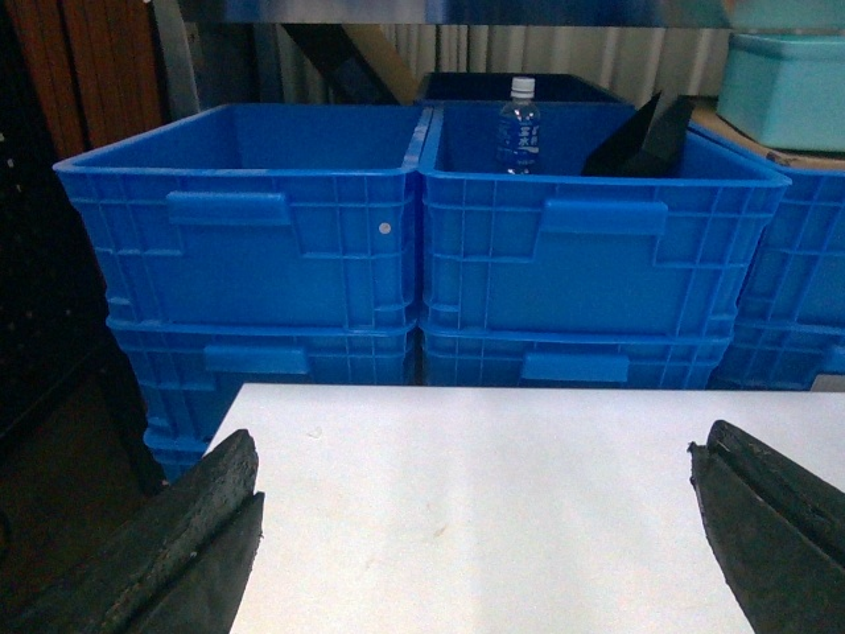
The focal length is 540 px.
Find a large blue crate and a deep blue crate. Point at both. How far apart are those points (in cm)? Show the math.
Large blue crate: at (556, 250), depth: about 47.7 cm
Deep blue crate: at (494, 359), depth: about 54.0 cm
Difference across the image: about 11.2 cm
Depth difference = 54.0 - 47.7 = 6.3 cm
Straight-line distance = sqrt(difference across the image^2 + depth difference^2) = sqrt(11.2^2 + 6.3^2) = 12.9 cm
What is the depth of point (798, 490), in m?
0.078
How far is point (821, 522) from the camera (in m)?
0.073
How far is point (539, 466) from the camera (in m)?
0.444
